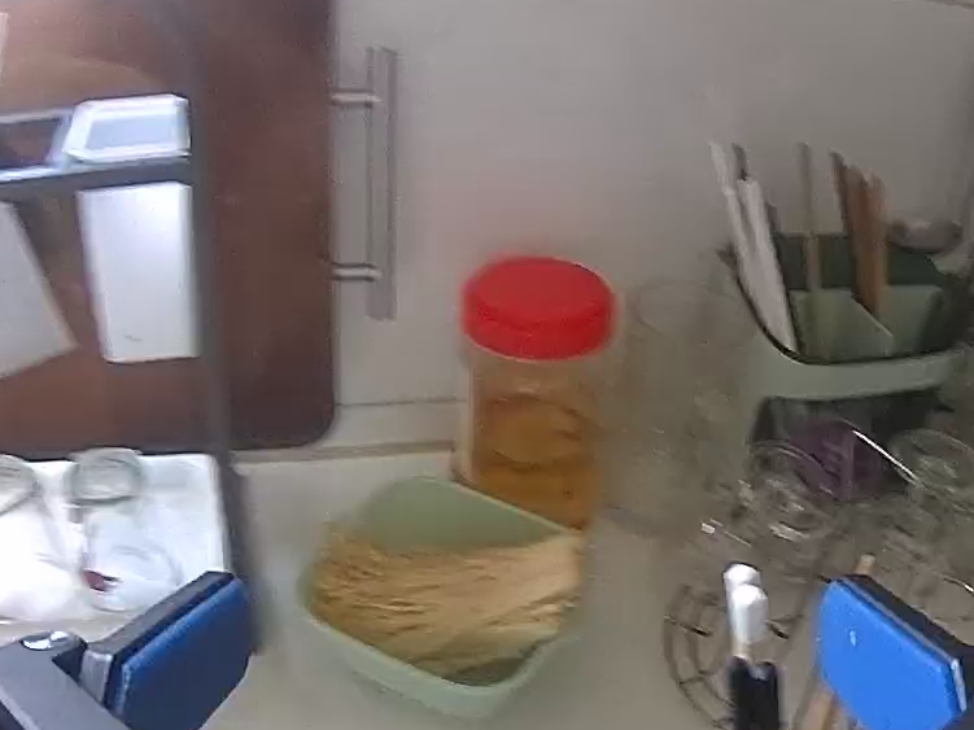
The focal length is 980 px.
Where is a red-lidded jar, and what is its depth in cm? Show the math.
Position in the image: (536, 322)
Endpoints: (465, 384), (599, 395)
Apparent size = sqrt((599 - 465)^2 + (395 - 384)^2) = 134 px
Real size ≈ 8.2 cm
Depth = focal length * real size / apparent size = 980 * 8.2 / 134 = 60.0 cm
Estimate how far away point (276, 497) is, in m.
0.65
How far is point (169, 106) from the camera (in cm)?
41.6
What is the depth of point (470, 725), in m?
0.51
